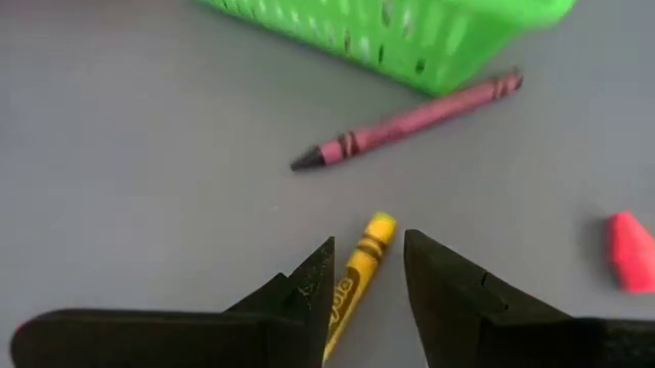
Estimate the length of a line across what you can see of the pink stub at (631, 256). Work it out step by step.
Real size ~ 2.4 cm
Edges: (631, 214), (631, 291)
Size in the image = 291 - 214 = 77 px
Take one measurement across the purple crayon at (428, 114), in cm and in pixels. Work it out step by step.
Real size ~ 9.2 cm
Edges: (290, 167), (522, 79)
Size in the image = sqrt((522 - 290)**2 + (167 - 79)**2) = 248 px
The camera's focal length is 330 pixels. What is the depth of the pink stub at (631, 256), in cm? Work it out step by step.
Distance from the camera = focal length * real size / size in the image = 330 * 2.4 / 77 = 10.3 cm
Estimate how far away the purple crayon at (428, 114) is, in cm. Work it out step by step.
Distance from the camera = focal length * real size / size in the image = 330 * 9.2 / 248 = 12.2 cm
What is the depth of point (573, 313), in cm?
10.6
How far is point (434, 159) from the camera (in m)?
0.123
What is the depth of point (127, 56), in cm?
14.3
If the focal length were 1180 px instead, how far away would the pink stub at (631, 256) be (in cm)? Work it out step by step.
Distance from the camera = focal length * real size / size in the image = 1180 * 2.4 / 77 = 36.8 cm
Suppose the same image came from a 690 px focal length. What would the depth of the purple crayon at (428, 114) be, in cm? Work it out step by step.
Distance from the camera = focal length * real size / size in the image = 690 * 9.2 / 248 = 25.6 cm
